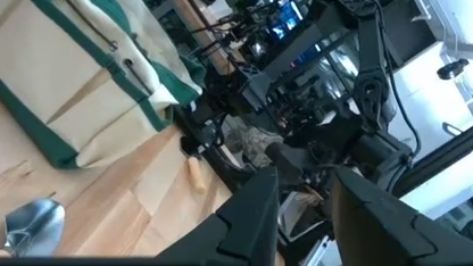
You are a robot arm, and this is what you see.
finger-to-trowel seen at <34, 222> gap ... 264mm
